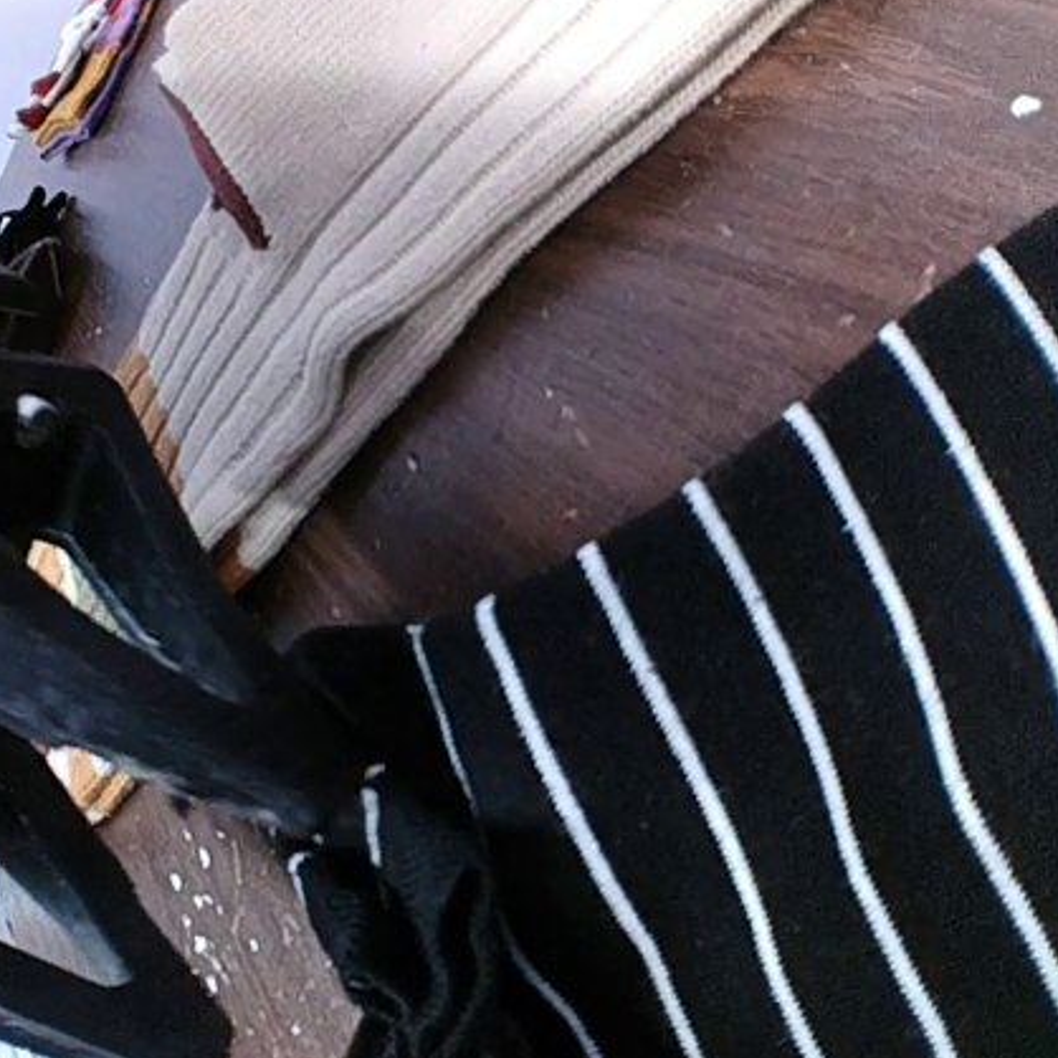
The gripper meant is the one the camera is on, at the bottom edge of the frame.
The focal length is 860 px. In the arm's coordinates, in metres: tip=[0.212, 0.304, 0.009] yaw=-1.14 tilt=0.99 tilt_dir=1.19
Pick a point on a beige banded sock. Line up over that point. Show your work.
Beige banded sock: pixel (406, 132)
Spot straight below the gripper: (441, 1045)
Offset right in the image ≈ 0.001 m
Offset up in the image ≈ 0.127 m
Image right, in the arm's axes = (cos(yaw), sin(yaw)) = (cos(-1.14), sin(-1.14)) = (0.418, -0.909)
Image up, in the arm's axes = (-sin(yaw), cos(yaw)) = (0.909, 0.418)
Move = offset right × image right + offset up × image up = 0.001 × (0.418, -0.909) + 0.127 × (0.909, 0.418) = (0.116, 0.052) m
New position = tip + move = (0.212, 0.304) + (0.116, 0.052) = (0.328, 0.356) m
Length of the move = √(0.116² + 0.052²) = 0.127 m
Lined up to begin with (within 0.02 m)? 0.127 ≥ 0.02, so no
